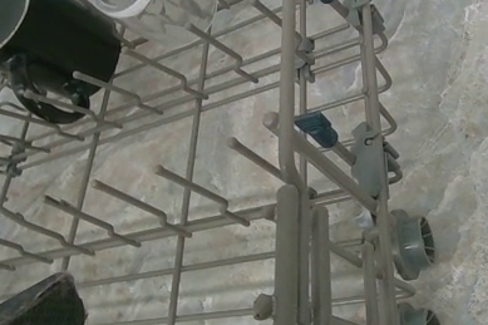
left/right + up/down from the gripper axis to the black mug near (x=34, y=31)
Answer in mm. 206 mm left / 25 mm down
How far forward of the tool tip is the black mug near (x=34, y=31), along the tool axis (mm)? about 276 mm
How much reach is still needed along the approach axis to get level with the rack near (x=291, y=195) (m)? about 0.041 m
